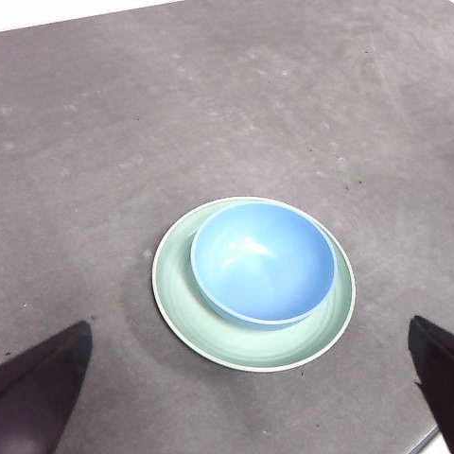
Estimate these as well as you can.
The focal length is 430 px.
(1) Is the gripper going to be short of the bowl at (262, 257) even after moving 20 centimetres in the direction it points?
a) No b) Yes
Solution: b
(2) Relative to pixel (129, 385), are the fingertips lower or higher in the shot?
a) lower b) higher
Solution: b
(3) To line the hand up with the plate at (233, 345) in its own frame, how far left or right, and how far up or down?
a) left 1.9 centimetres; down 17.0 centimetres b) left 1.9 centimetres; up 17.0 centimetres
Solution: a
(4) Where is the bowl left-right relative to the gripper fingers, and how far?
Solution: right 1.0 centimetres
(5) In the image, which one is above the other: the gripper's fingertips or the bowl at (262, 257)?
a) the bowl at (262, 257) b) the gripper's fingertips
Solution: a
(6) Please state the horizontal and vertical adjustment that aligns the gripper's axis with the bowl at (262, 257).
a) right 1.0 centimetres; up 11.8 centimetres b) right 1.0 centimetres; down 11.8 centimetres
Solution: b
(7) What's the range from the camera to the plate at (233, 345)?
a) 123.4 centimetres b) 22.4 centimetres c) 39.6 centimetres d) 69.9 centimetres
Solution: c
